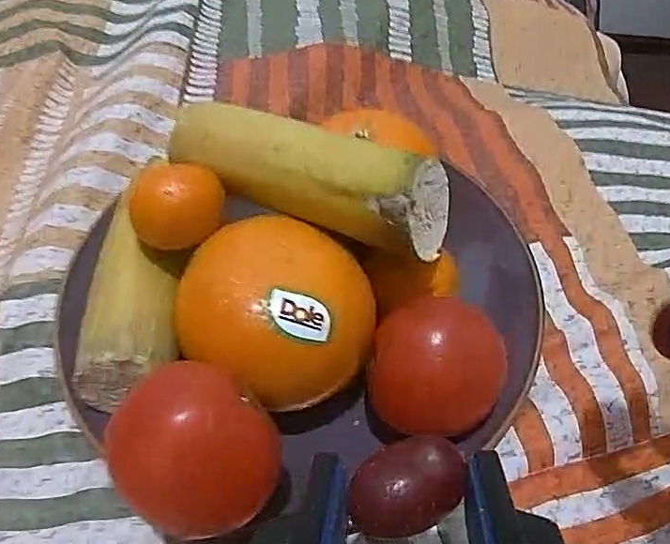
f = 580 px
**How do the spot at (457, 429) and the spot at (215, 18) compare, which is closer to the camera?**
spot at (457, 429)

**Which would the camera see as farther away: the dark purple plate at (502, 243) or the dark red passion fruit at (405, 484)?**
dark purple plate

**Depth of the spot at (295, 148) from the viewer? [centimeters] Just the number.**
18.9

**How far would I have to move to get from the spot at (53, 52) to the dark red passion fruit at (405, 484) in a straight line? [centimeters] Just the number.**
35.0

